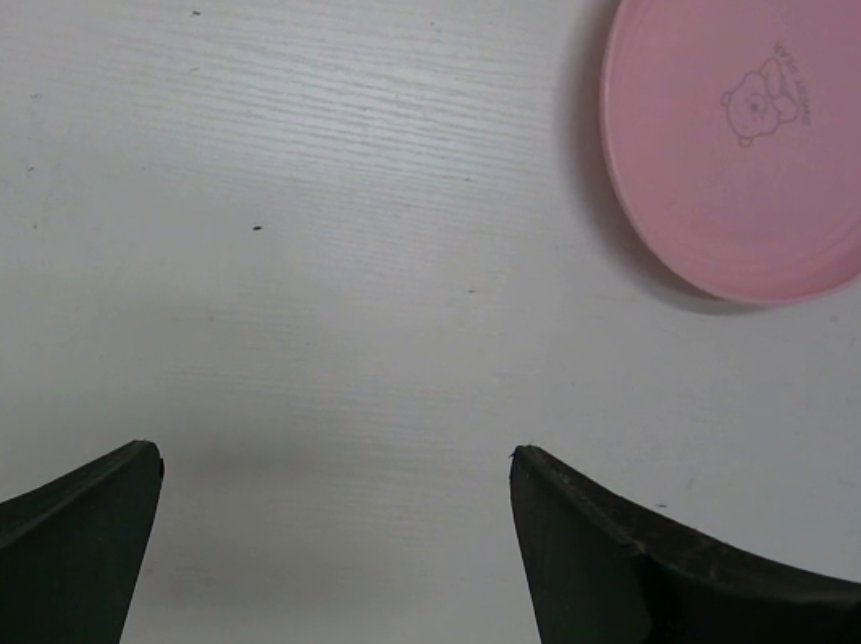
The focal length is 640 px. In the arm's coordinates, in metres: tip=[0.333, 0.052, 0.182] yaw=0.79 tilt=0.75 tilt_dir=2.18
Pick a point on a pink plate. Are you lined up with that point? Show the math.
Pink plate: at (756, 141)
Spot straight below the gripper: (290, 373)
Offset right in the image ≈ 0.239 m
Offset up in the image ≈ 0.118 m
Image right, in the arm's axes = (cos(yaw), sin(yaw)) = (cos(0.79), sin(0.79)) = (0.704, 0.710)
Image up, in the arm's axes = (-sin(yaw), cos(yaw)) = (-0.710, 0.704)
Move = offset right × image right + offset up × image up = 0.239 × (0.704, 0.710) + 0.118 × (-0.710, 0.704) = (0.084, 0.253) m
Target = tip + move = (0.333, 0.052) + (0.084, 0.253) = (0.417, 0.305) m
Length of the move = √(0.084² + 0.253²) = 0.267 m
Lined up (within 0.02 m)? 0.267 ≥ 0.02, so no
